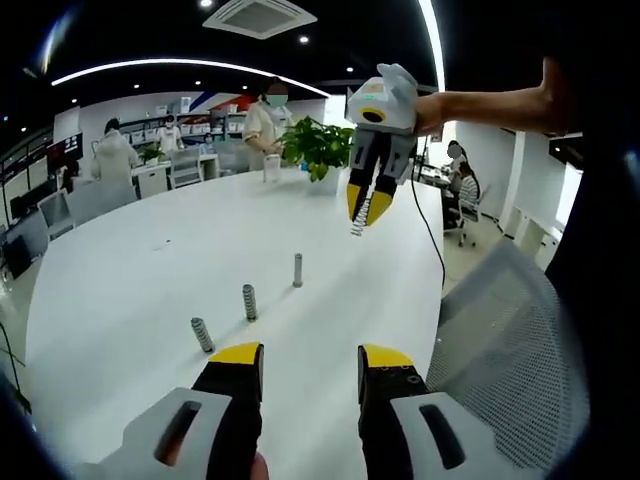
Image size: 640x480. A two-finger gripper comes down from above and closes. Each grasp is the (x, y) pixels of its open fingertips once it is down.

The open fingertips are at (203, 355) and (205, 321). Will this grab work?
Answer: Yes

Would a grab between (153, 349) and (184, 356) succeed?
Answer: No

